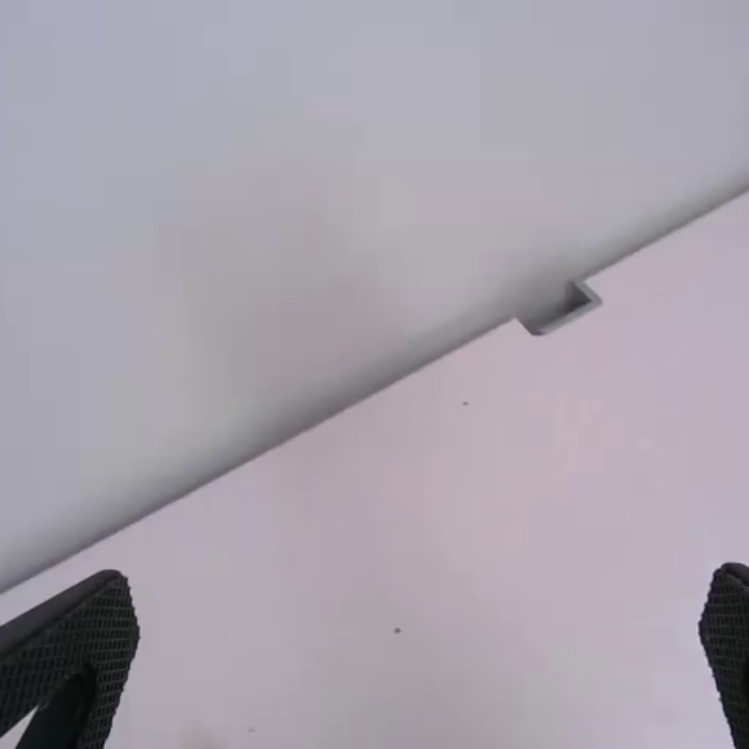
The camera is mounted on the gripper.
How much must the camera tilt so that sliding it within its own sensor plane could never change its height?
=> 42°
